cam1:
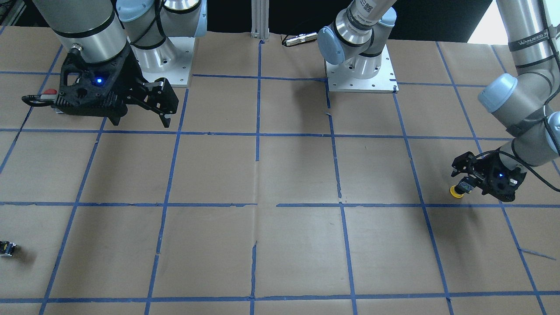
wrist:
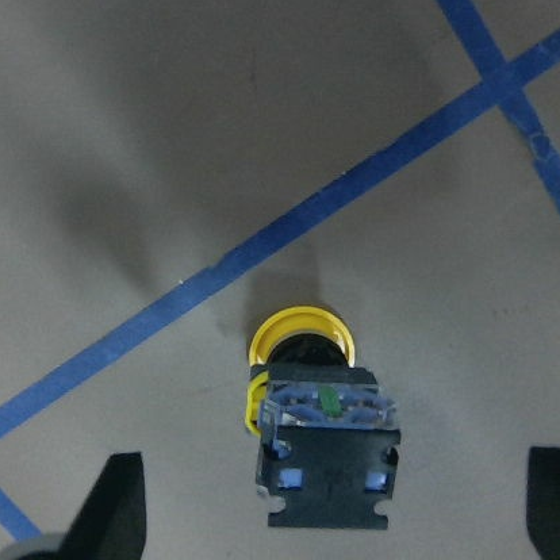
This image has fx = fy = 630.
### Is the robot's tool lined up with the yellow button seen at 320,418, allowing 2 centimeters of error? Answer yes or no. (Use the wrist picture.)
Yes.

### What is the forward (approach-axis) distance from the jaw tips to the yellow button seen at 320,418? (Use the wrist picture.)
Roughly 0.5 centimeters.

